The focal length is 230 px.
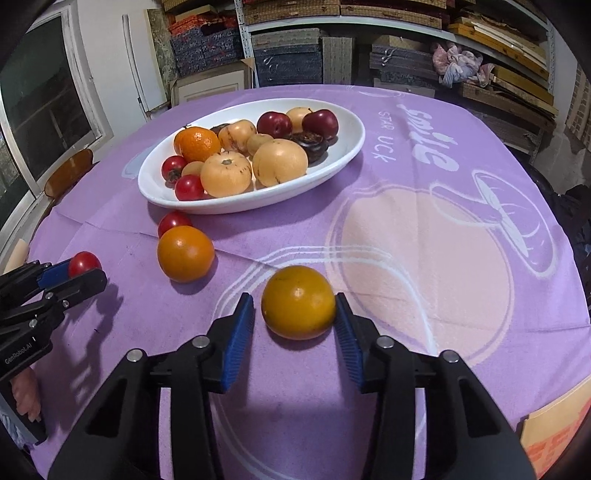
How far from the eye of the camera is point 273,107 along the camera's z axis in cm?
30.0

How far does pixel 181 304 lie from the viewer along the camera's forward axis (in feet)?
0.45

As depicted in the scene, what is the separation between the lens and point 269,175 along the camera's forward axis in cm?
17.1

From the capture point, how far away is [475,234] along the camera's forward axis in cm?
14.7

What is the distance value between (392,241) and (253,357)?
120 mm

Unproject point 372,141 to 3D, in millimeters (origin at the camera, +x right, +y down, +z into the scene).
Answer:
(102, -128, 254)

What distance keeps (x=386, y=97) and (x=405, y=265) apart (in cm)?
45.3

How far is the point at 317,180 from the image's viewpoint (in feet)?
0.52

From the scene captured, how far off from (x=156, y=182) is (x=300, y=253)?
178 mm

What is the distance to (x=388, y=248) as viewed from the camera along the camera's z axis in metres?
0.15

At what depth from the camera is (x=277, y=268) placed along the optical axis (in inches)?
5.86

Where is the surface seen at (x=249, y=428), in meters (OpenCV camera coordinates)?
(-0.022, 0.096, 0.087)

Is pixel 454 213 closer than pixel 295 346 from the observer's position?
No

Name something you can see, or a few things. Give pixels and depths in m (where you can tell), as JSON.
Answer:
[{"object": "purple printed tablecloth", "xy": [424, 240], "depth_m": 0.150}, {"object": "orange fruit", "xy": [298, 302], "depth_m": 0.103}, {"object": "small tomato", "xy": [173, 222]}, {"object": "white oval dish", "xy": [343, 155]}]

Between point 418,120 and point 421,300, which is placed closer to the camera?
point 421,300

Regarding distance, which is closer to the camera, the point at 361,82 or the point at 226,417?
the point at 226,417

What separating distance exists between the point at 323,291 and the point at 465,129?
1.443 ft

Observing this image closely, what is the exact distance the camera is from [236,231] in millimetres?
174
